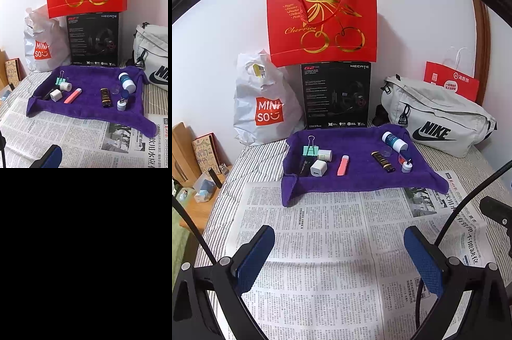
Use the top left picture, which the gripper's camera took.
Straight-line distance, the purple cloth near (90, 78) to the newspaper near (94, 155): 11.6 inches.
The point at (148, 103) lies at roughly 13.7 inches from the camera.
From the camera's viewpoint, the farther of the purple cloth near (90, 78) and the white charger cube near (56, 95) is the purple cloth.
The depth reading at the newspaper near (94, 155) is 9.8 inches.
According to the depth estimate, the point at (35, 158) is 10.3 inches from the camera.
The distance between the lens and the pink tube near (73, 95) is 15.9 inches.
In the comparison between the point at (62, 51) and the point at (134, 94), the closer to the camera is the point at (134, 94).
